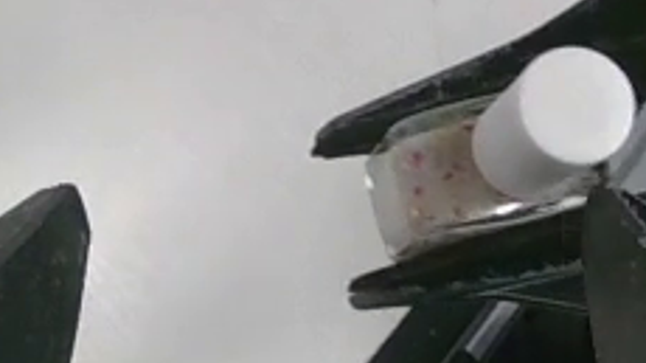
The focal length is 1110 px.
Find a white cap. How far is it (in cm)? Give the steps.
Location: (560, 119)
Edge pixels: (514, 86), (593, 165)
Apparent size = sqrt((593 - 514)^2 + (165 - 86)^2) = 112 px
Physical size: about 1.5 cm
Depth = focal length * physical size / apparent size = 1110 * 1.5 / 112 = 14.9 cm
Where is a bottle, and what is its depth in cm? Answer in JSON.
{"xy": [512, 156], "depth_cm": 15.5}
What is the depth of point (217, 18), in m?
0.607
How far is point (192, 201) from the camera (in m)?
0.563
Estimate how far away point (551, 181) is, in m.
0.155
